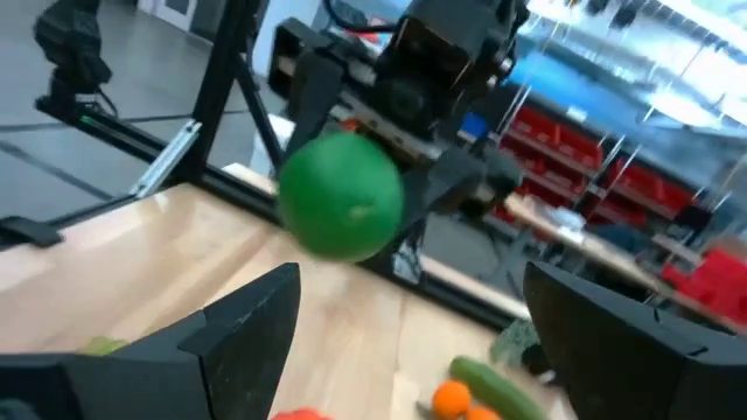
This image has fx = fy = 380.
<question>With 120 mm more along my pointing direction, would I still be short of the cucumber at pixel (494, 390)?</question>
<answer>Yes</answer>
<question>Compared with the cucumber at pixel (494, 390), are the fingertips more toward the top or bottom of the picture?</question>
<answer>Top</answer>
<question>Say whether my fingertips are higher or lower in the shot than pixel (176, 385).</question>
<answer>Higher</answer>
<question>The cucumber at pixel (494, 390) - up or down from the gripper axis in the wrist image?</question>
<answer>down</answer>
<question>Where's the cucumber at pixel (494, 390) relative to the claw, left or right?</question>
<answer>right</answer>
